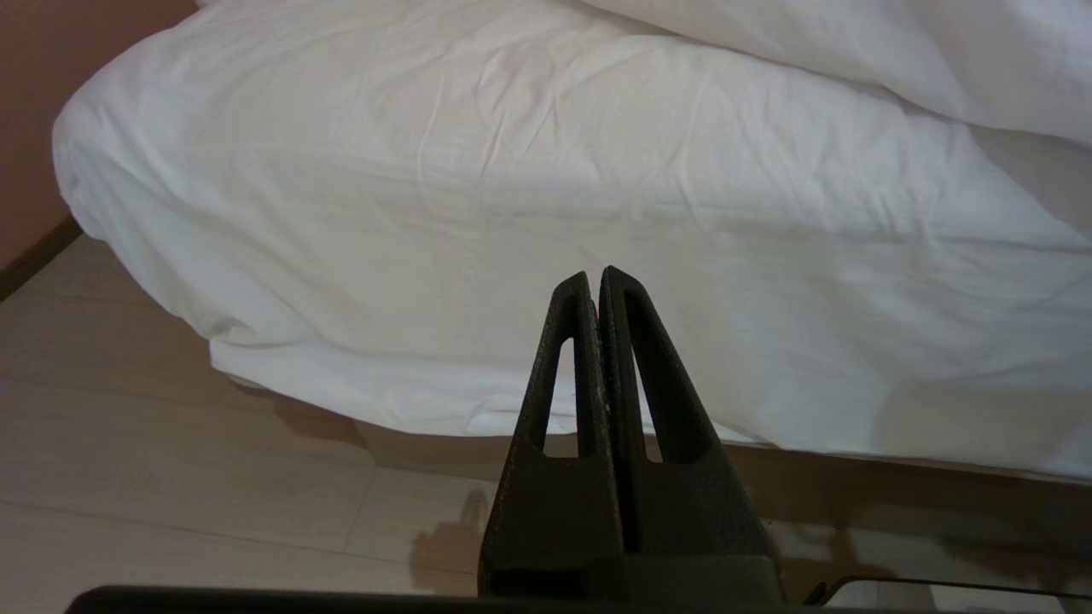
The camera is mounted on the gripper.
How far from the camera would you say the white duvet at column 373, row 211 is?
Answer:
around 0.419 meters
